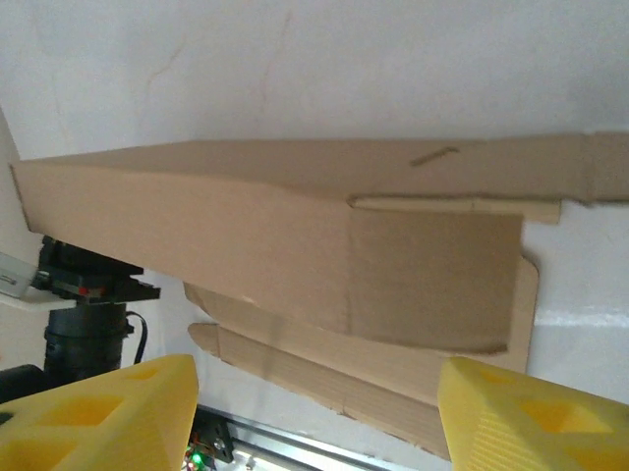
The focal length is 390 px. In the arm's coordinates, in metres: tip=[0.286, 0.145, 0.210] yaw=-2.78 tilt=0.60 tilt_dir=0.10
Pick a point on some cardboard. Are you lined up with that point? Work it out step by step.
Cardboard: pixel (376, 383)
Where the gripper would land if lowered straight down: (378, 313)
Gap right in the image ≈ -0.068 m
Gap up in the image ≈ -0.170 m
Image right, in the arm's axes = (cos(yaw), sin(yaw)) = (cos(-2.78), sin(-2.78)) = (-0.935, -0.354)
Image up, in the arm's axes = (-sin(yaw), cos(yaw)) = (0.354, -0.935)
Move = gap right · image right + gap up · image up = -0.068 · (-0.935, -0.354) + (-0.170) · (0.354, -0.935) = (0.003, 0.183) m
Target = tip + move = (0.286, 0.145) + (0.003, 0.183) = (0.289, 0.328) m
Distance to move = √(0.003² + 0.183²) = 0.183 m
Lined up (within 0.02 m)? 0.183 ≥ 0.02, so no
